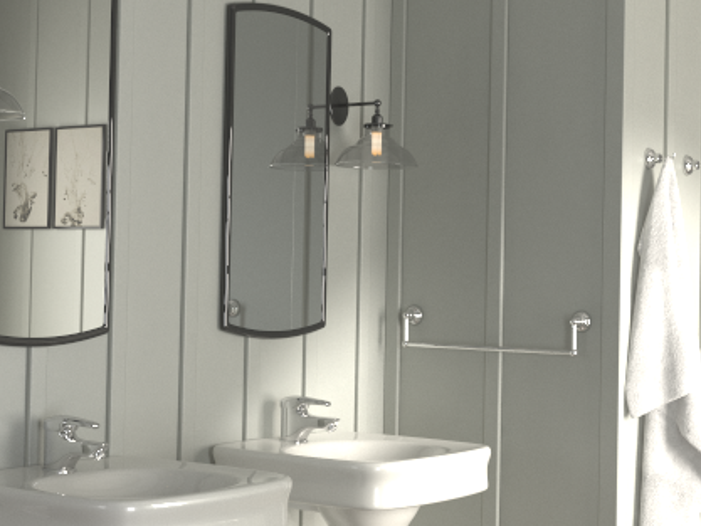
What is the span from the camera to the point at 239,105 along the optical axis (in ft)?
12.5

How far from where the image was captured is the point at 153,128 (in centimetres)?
359

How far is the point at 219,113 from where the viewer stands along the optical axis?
378 cm

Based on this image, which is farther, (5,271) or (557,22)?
(557,22)

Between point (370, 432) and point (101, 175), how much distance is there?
1290 millimetres

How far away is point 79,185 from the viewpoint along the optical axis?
133 inches

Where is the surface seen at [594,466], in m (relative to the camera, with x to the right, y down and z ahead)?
(0.65, 0.54, 3.97)

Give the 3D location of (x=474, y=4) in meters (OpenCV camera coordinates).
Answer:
(0.36, -0.74, 4.22)

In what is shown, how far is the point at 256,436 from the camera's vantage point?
3.89 metres

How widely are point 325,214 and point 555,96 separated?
0.71m

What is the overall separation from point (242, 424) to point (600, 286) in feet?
3.34

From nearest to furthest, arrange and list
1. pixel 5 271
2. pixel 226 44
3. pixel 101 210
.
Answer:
pixel 5 271 → pixel 101 210 → pixel 226 44

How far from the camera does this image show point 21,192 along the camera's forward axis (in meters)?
3.24

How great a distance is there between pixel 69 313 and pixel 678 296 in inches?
64.0

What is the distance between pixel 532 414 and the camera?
161 inches

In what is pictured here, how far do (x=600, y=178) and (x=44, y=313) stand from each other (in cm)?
154

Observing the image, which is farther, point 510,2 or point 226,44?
point 510,2

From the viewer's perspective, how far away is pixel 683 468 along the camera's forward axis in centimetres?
403

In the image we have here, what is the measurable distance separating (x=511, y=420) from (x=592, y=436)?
0.82 feet

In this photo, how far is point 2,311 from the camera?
126 inches

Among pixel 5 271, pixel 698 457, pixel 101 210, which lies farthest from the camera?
pixel 698 457

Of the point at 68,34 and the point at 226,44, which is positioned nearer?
the point at 68,34

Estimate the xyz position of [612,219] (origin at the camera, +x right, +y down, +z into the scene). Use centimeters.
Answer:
(70, -12, 394)
